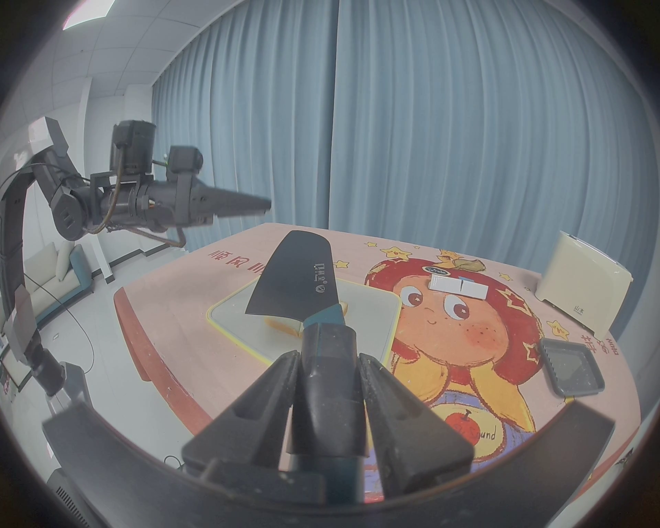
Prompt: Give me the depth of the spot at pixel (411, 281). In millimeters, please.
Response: 333

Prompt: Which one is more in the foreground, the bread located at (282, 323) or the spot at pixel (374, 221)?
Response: bread located at (282, 323)

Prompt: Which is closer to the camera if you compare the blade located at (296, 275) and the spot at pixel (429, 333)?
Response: blade located at (296, 275)

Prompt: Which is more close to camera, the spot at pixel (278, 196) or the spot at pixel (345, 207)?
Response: spot at pixel (345, 207)

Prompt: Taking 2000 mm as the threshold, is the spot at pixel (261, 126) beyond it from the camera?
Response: No.

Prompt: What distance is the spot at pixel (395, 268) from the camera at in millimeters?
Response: 380

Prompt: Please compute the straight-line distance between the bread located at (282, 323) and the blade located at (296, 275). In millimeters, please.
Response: 117

